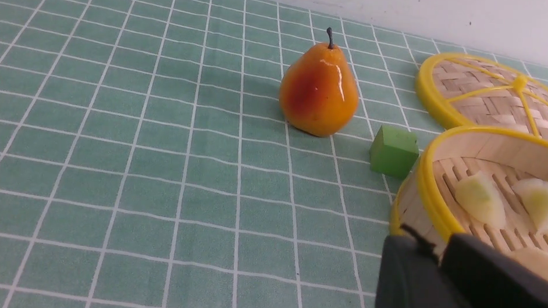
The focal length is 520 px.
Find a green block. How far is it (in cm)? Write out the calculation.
Pixel: (394, 150)
Edges: (388, 174), (401, 128)
Apparent size = √((401 − 388)² + (174 − 128)²) = 48 px
Physical size ≈ 4.6 cm
Distance = focal length × physical size ÷ apparent size = 520 × 4.6 ÷ 48 = 49.8 cm
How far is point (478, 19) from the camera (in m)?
0.751
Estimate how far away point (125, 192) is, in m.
0.411
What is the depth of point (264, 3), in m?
0.743
